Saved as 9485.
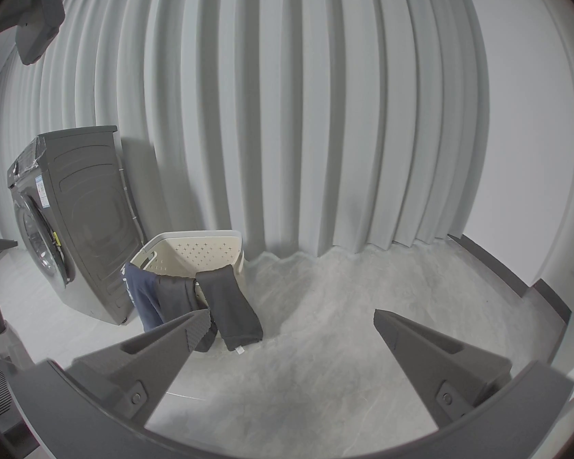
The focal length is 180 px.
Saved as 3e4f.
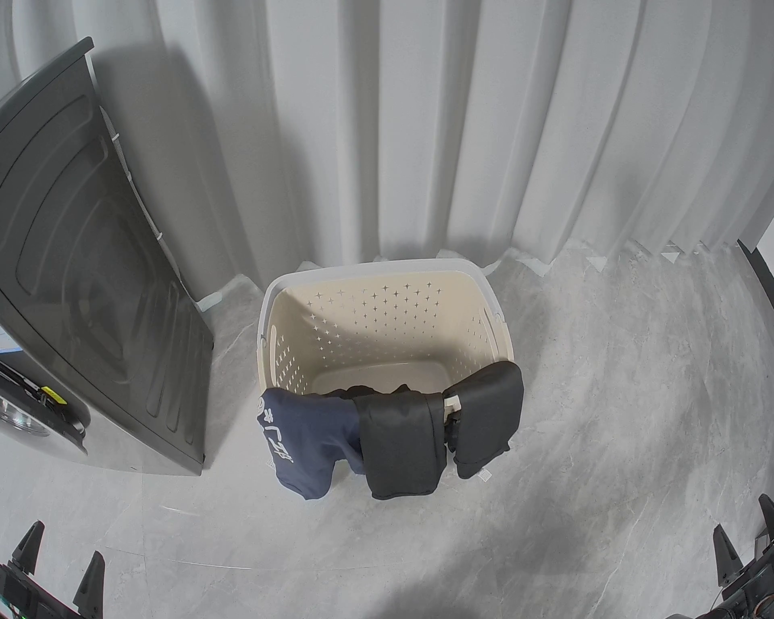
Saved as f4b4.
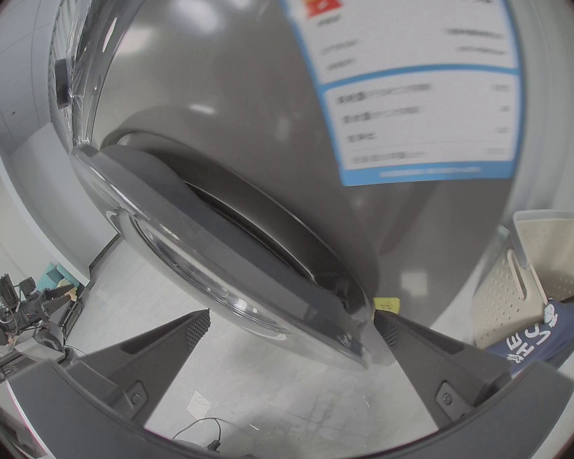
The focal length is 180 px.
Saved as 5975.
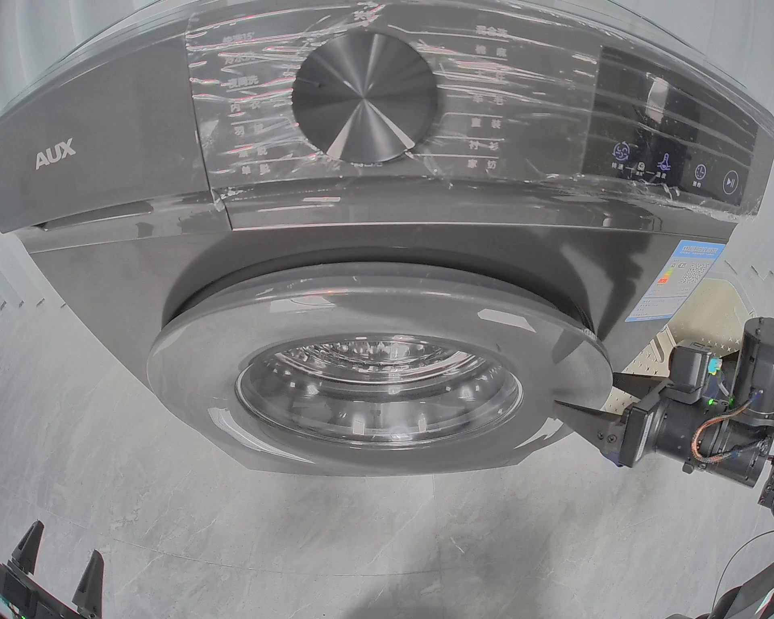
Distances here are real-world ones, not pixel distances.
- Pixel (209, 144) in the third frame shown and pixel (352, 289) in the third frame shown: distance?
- Looks like 13.1 cm.
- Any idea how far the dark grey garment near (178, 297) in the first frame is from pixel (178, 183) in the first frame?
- About 64.8 cm, straight-line.
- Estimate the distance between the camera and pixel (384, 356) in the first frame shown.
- I'd estimate 52.6 cm.
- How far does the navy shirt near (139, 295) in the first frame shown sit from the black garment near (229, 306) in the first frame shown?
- 28.8 cm or so.
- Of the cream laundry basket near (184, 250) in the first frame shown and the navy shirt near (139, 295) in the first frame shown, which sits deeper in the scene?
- Probably the cream laundry basket.
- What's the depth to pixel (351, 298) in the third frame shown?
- Roughly 13.4 cm.
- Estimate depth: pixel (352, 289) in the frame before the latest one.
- 12.4 cm from the camera.
